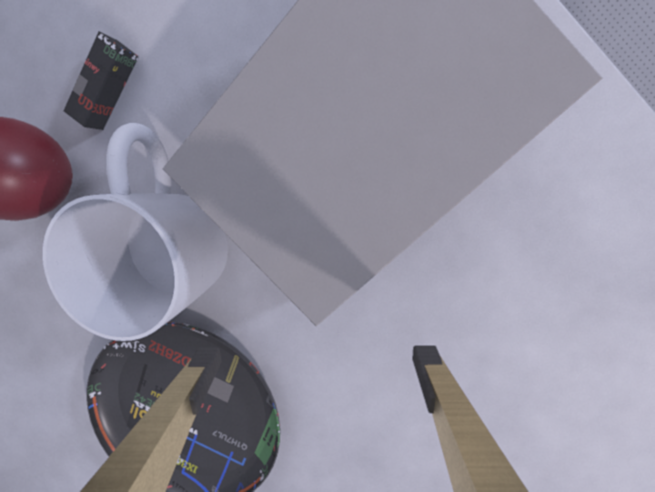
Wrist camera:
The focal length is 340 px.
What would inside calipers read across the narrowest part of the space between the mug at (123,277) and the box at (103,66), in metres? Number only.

0.046

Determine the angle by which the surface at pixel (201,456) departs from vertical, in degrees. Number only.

90

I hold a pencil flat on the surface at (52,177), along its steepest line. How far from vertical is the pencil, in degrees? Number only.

0

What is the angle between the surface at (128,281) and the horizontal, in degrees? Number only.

86

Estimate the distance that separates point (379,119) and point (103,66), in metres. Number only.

0.191

